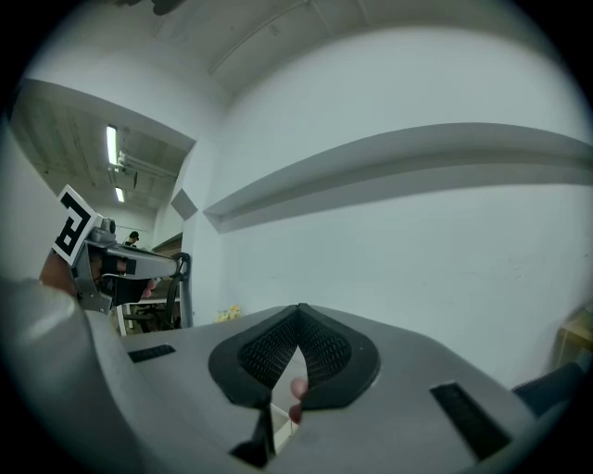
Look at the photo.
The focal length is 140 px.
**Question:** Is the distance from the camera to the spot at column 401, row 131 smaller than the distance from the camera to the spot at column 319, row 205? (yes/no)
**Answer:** yes

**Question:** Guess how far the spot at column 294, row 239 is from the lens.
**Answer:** Estimated at 24.6 in.

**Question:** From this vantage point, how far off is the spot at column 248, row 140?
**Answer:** Close to 27.7 in.

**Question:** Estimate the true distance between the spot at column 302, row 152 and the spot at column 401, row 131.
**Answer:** Somewhere around 13.1 in.

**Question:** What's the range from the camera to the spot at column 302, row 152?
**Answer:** 18.3 in, roughly.

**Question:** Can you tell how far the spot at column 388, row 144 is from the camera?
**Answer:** The camera is 14.1 in from the spot at column 388, row 144.

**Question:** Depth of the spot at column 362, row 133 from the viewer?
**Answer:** It's roughly 13.8 in from the lens.

